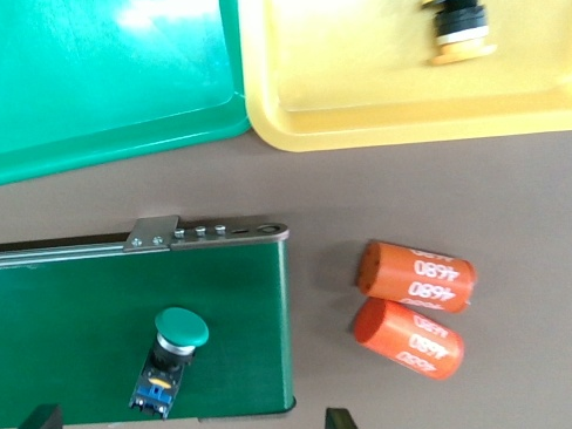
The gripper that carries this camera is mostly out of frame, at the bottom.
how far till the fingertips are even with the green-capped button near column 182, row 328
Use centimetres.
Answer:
16.6 centimetres
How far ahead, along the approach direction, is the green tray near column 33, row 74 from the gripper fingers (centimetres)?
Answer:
19.3 centimetres
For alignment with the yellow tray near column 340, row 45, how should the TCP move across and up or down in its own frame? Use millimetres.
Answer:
Right by 92 millimetres; up by 190 millimetres
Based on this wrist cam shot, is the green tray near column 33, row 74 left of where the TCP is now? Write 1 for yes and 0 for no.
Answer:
1
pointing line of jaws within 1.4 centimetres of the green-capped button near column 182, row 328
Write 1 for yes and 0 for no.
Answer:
0
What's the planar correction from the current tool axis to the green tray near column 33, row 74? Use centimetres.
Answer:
Left by 13.2 centimetres; up by 17.3 centimetres
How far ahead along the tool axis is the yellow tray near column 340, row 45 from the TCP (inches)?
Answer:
7.1 inches
